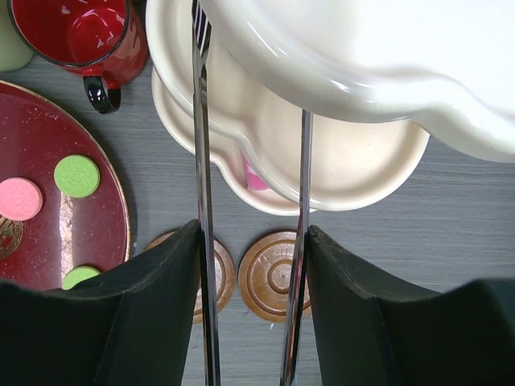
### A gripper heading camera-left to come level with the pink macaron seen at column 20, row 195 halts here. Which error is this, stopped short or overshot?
stopped short

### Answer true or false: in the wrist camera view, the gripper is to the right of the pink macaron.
true

